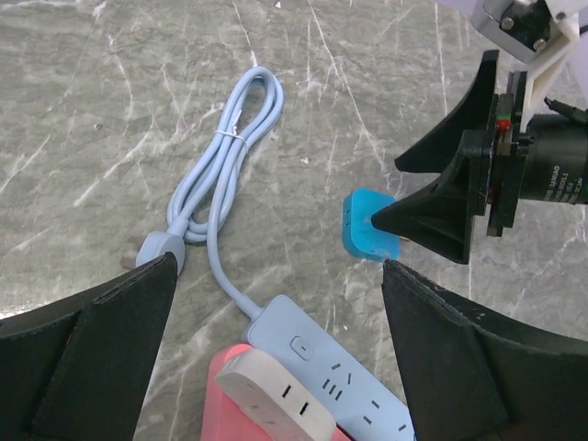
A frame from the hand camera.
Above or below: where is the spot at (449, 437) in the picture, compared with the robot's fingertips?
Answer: below
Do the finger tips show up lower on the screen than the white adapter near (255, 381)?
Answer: no
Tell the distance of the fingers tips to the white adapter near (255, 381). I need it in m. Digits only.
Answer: 0.068
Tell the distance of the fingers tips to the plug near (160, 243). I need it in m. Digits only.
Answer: 0.118
